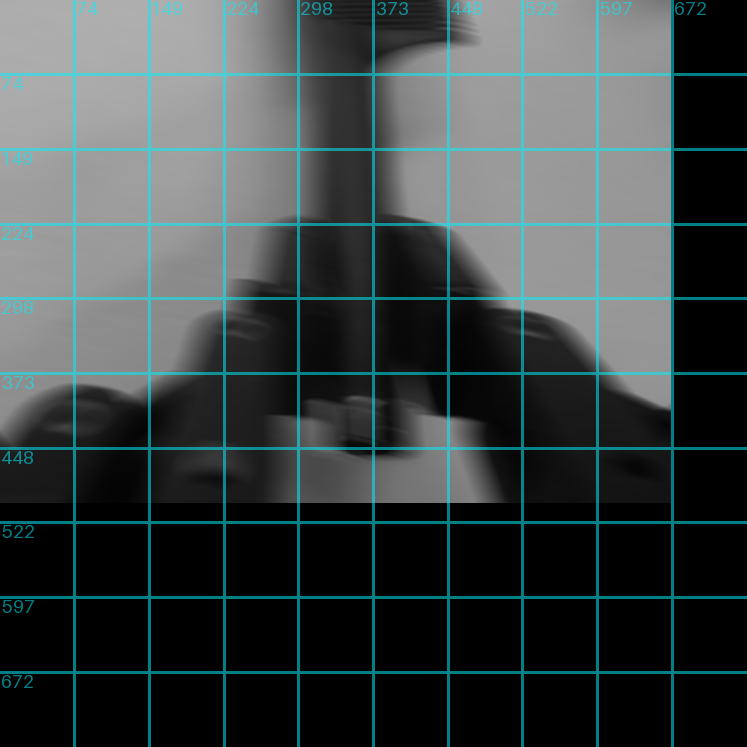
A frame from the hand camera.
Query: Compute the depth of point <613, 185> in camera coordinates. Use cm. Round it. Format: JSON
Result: {"result_cm": 19}
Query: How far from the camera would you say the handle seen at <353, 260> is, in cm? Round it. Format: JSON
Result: {"result_cm": 10}
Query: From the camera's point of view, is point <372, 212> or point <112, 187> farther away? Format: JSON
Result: {"result": "point <112, 187>"}
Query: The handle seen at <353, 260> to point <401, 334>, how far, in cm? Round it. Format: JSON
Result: {"result_cm": 2}
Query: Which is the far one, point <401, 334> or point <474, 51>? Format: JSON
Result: {"result": "point <474, 51>"}
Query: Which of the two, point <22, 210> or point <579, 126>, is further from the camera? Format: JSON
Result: {"result": "point <579, 126>"}
